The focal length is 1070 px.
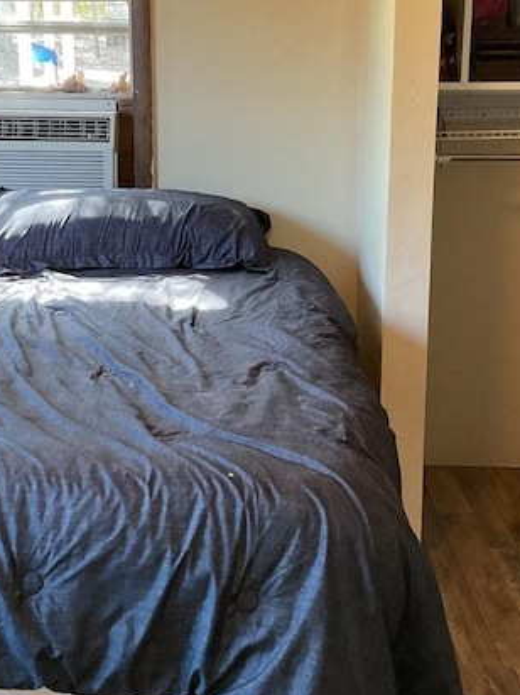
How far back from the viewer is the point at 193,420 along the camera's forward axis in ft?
6.63

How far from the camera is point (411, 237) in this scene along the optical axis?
2.89 meters

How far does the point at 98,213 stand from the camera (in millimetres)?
3113

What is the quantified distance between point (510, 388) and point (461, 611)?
3.36 ft

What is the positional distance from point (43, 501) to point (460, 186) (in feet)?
6.77

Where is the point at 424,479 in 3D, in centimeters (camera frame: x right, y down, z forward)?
(53, 42, 356)

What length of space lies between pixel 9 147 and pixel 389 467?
6.22 ft

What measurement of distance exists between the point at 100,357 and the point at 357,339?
36.0 inches

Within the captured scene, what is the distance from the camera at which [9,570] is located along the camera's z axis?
1.73m

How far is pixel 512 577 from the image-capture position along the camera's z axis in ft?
9.73

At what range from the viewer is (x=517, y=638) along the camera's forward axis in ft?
8.81

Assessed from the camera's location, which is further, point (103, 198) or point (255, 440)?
point (103, 198)

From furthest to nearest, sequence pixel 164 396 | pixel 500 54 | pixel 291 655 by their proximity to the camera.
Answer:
pixel 500 54 → pixel 164 396 → pixel 291 655

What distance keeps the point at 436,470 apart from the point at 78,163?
156 centimetres

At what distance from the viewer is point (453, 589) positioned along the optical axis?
2.90m

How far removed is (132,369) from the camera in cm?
227

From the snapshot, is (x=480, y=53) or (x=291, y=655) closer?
(x=291, y=655)

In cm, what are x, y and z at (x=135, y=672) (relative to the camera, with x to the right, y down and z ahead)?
(-20, 52, 176)

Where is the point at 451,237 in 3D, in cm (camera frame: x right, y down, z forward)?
(62, -35, 346)

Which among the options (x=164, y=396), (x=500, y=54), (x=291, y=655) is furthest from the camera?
(x=500, y=54)

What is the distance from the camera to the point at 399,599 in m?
1.83

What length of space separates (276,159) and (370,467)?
1.75m

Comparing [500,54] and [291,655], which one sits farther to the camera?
[500,54]
